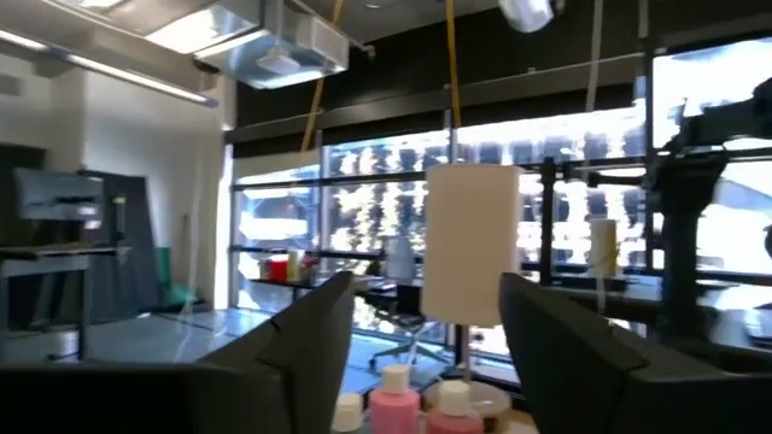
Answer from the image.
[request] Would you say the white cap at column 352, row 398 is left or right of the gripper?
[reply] left
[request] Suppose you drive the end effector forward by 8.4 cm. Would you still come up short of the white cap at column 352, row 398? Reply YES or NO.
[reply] YES
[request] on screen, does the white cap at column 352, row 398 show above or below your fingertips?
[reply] below
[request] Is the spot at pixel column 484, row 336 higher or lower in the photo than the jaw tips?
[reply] lower
